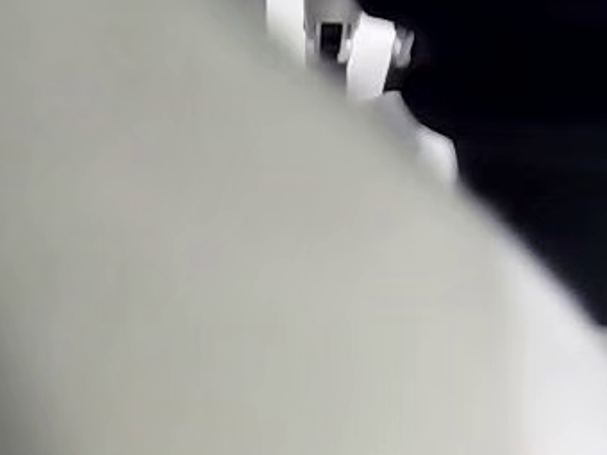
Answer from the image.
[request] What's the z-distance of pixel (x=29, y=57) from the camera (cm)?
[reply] 6.3 cm
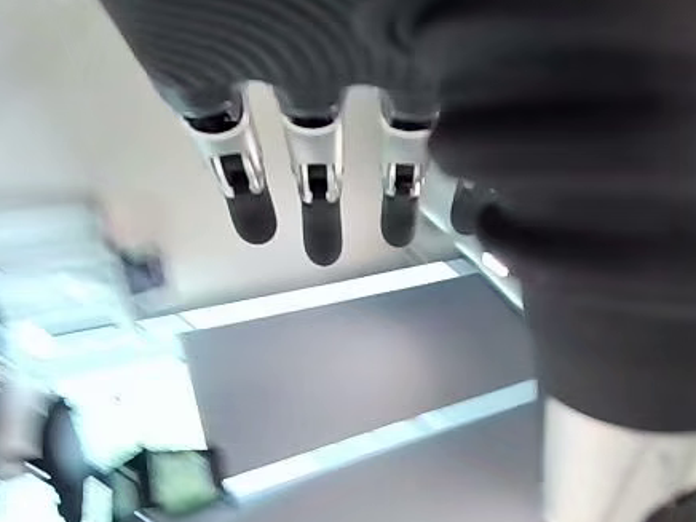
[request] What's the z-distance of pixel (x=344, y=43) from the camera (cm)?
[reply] 7.1 cm
